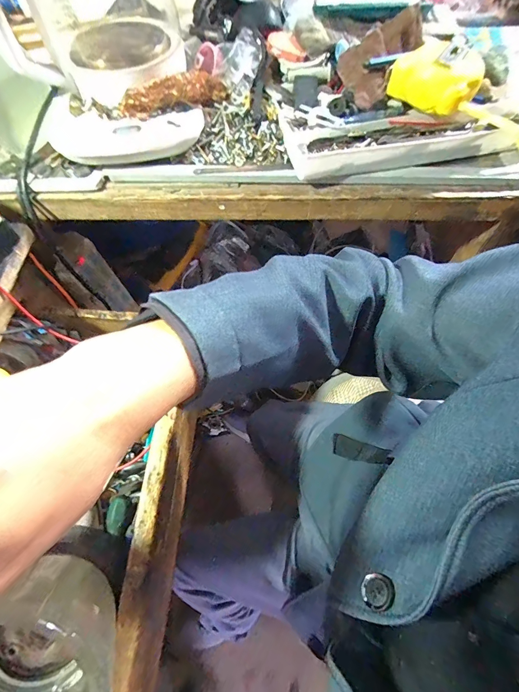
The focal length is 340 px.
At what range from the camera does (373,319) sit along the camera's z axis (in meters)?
0.27

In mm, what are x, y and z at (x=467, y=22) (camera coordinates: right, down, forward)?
(836, -1303, 1378)

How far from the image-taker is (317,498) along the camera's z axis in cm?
52.0

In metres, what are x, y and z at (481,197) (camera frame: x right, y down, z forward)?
(0.236, -0.158, 0.363)

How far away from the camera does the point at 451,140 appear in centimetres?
36.0

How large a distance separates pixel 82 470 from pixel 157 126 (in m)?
0.38

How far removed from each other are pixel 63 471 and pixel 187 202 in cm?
33.0

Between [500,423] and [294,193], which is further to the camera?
[294,193]

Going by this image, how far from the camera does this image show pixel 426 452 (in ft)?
0.71

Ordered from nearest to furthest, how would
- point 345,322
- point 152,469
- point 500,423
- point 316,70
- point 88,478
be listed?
point 88,478 < point 500,423 < point 345,322 < point 152,469 < point 316,70

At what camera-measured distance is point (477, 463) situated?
0.19 metres

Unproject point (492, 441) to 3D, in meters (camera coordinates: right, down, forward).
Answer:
(0.127, 0.052, 0.187)

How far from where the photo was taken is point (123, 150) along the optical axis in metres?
0.37

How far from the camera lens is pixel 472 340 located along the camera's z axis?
0.735 ft

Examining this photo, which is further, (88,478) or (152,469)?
(152,469)

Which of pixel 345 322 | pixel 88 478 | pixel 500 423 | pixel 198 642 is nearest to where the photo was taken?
pixel 88 478

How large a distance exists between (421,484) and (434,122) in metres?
0.38

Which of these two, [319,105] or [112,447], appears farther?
[319,105]

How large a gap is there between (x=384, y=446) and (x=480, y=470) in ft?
0.97

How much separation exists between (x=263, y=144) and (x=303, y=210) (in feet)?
0.28

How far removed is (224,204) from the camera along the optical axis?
1.263 ft

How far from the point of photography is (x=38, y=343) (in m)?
0.44

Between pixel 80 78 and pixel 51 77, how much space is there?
31 mm
